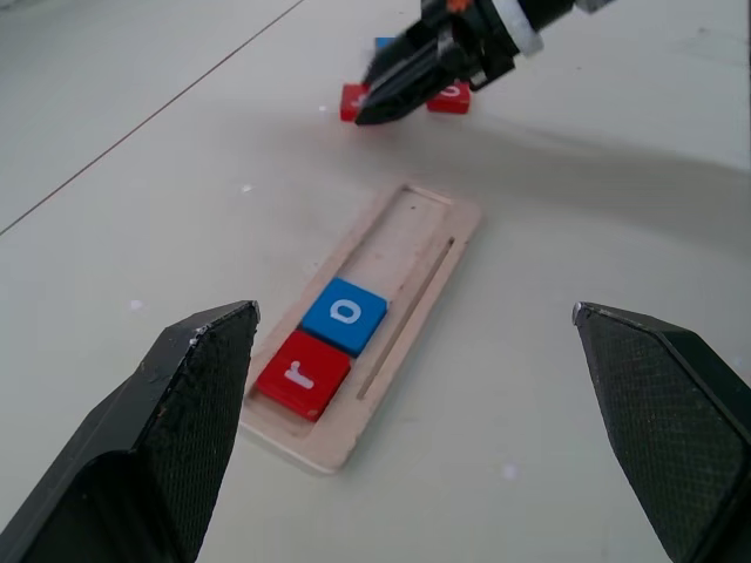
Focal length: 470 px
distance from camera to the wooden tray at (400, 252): 24.8 centimeters
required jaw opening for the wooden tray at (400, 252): 6.0 centimeters
